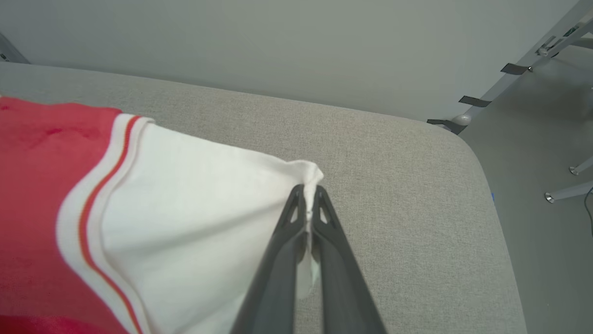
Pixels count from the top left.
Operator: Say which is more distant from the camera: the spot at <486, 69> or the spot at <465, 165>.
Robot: The spot at <486, 69>
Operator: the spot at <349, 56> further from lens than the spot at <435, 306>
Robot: Yes
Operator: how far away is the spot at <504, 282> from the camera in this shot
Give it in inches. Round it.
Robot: 11 inches
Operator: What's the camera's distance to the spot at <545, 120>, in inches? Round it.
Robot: 39 inches
